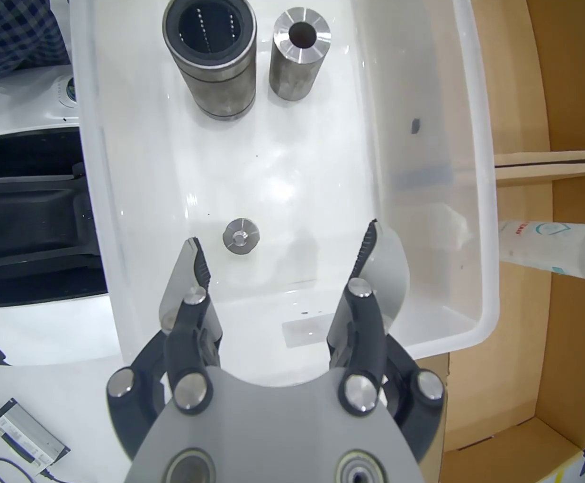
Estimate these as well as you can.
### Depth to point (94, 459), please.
About 73.2cm.

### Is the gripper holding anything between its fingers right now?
No, its fingers are open and empty.

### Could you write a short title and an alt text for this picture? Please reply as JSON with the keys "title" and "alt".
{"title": "Gripper Over a Bin of Metal Parts", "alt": "A two-fingered gripper reaches over a white plastic bin holding a few metal parts, with cardboard to the right."}

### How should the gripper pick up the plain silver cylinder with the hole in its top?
Grip it firmly around its smooth outer sides, then lift straight up.

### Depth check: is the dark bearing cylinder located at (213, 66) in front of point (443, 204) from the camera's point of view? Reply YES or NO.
YES.

